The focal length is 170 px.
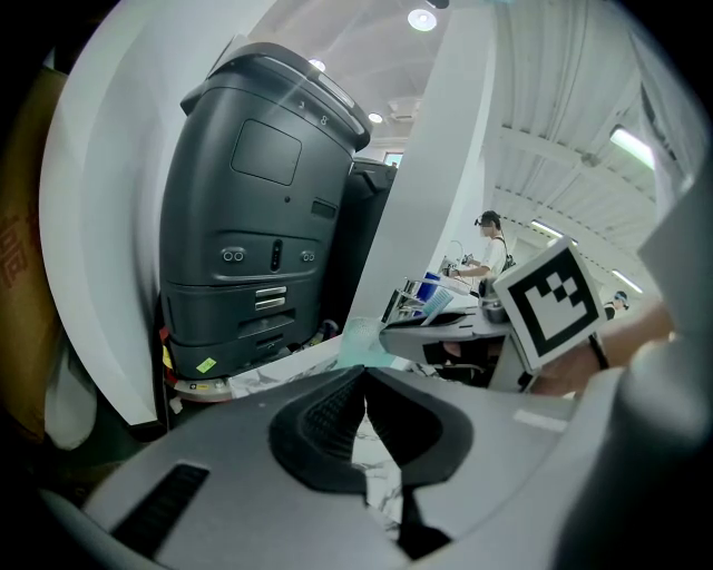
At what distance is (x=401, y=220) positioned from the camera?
1.880 feet

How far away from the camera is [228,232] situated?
0.317 metres

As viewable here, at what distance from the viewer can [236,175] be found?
27.4 centimetres

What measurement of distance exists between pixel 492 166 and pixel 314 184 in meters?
3.231

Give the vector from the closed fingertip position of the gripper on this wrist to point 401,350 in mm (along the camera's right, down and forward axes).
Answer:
(33, 11, 46)

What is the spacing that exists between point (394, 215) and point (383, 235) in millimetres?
86

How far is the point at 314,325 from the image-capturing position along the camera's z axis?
0.748 meters

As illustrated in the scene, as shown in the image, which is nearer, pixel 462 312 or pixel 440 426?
pixel 440 426

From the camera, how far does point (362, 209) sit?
78.6 centimetres

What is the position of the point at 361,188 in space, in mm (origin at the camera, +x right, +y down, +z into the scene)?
(10, -481, 774)

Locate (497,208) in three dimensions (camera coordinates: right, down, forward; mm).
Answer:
(3549, -1953, 3390)

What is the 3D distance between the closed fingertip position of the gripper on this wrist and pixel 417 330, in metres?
0.061

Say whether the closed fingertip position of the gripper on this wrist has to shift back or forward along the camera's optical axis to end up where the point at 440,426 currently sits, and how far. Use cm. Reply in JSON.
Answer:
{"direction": "back", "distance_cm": 6.5}

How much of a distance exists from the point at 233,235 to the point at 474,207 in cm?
505.3

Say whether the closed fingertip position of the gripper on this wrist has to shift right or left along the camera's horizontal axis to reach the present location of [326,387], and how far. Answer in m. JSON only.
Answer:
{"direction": "left", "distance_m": 0.024}

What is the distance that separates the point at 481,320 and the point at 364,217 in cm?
76.3

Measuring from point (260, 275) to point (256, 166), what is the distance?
274 millimetres

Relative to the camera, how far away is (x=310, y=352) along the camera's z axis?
8.53 inches

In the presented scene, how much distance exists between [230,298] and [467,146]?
84.1 cm

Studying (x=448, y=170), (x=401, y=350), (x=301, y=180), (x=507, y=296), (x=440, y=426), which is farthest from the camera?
(x=448, y=170)

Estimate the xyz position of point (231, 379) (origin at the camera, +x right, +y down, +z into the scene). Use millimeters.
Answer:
(-136, 101, 138)

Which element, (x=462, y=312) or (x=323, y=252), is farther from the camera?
(x=323, y=252)

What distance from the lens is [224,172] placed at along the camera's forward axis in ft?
0.831

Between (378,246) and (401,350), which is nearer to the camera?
(401,350)

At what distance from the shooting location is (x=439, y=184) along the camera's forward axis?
475 mm

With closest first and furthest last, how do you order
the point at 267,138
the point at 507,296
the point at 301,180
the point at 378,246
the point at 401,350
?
the point at 507,296
the point at 401,350
the point at 267,138
the point at 301,180
the point at 378,246

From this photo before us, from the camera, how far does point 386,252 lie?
0.624 metres
